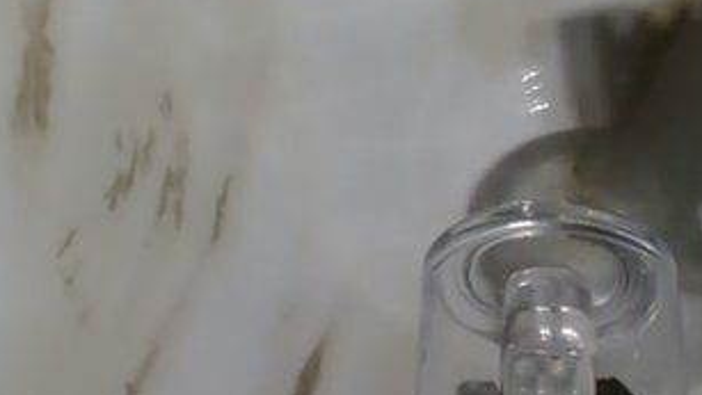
In this image, the depth of the point at (250, 176) is roughly 0.357 m.
The depth of the point at (511, 170) is 0.333 m.
The depth at the point at (600, 158) is 0.325 m.
When the point at (488, 65) and the point at (30, 348) are compared by camera distance, the farther is the point at (30, 348).
